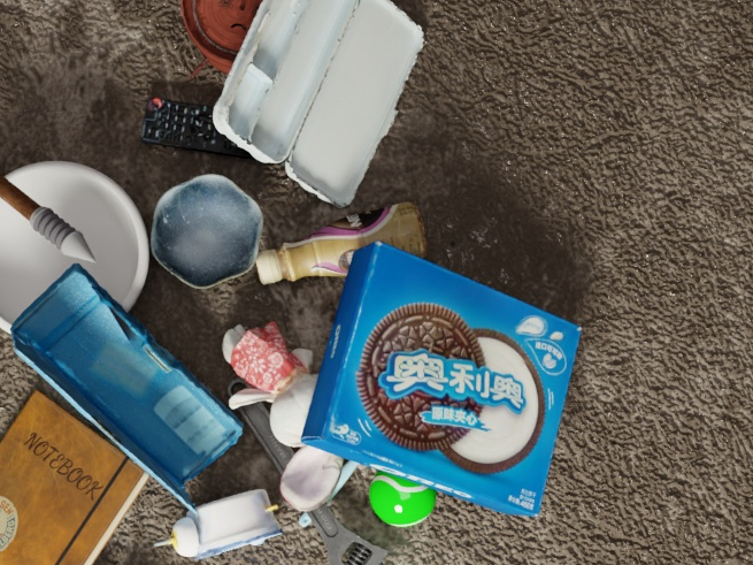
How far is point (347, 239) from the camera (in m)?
1.012
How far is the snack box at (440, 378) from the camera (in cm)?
99.5
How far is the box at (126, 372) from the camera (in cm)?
96.7
